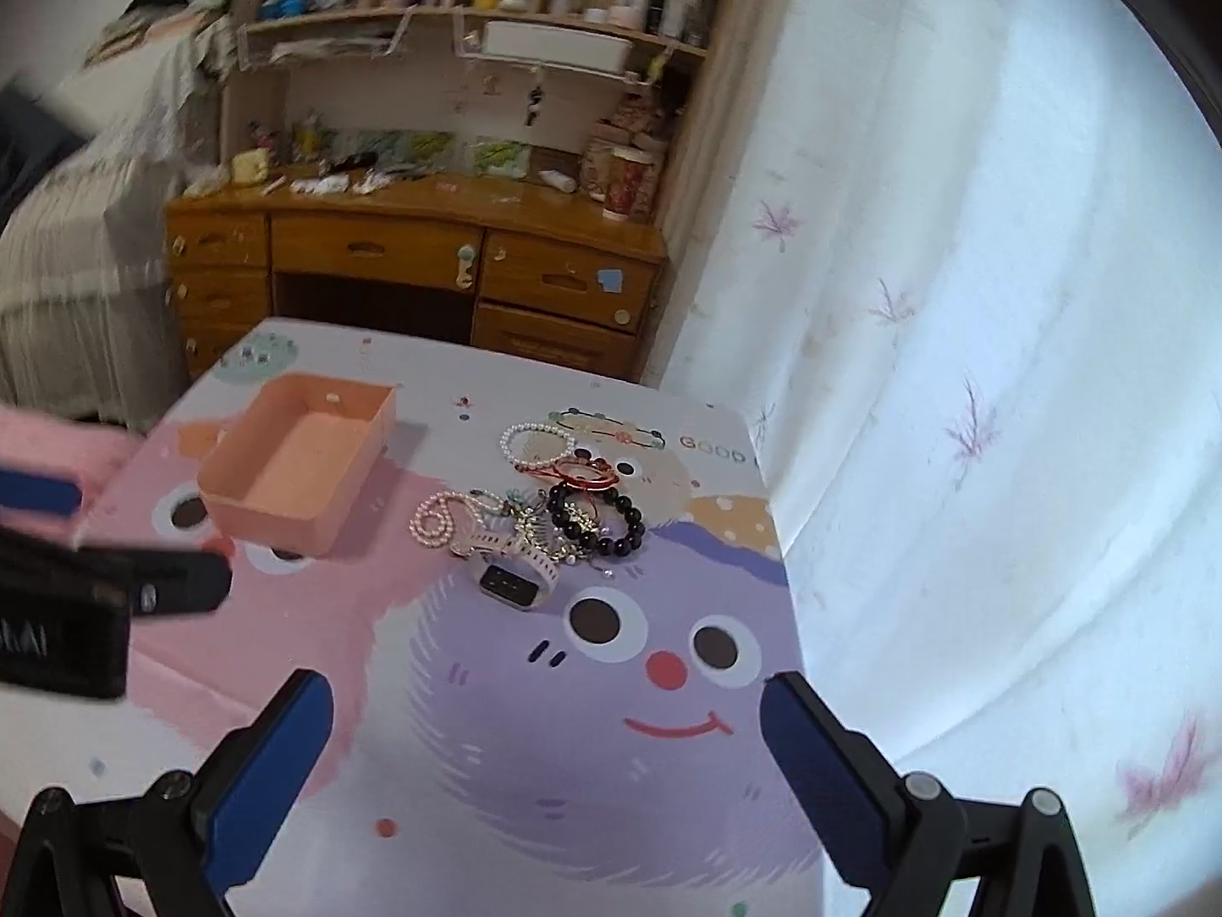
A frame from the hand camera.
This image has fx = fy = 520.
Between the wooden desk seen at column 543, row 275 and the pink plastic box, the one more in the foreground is the pink plastic box.
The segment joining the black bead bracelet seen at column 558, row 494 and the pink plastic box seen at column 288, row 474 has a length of 25 cm.
